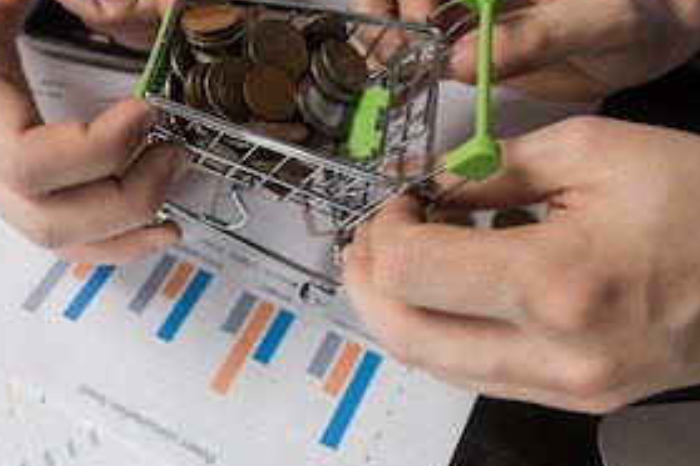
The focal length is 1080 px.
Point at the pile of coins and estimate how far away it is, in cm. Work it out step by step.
Pixel: (269, 73)
Opposite edges: (171, 43), (357, 98)
Size in the image = sqrt((357 - 171)^2 + (98 - 43)^2) = 194 px
Physical size: about 6.4 cm
Depth = focal length * physical size / size in the image = 1080 * 6.4 / 194 = 35.6 cm
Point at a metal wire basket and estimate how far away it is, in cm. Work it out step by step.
Pixel: (352, 156)
Opposite edges: (151, 139), (490, 91)
Size in the image = sqrt((490 - 151)^2 + (139 - 91)^2) = 342 px
Physical size: about 11.3 cm
Depth = focal length * physical size / size in the image = 1080 * 11.3 / 342 = 35.7 cm
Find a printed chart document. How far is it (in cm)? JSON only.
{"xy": [222, 382], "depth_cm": 39.3}
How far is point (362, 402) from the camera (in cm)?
38.9
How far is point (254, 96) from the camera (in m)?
0.342
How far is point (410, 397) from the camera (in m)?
0.390
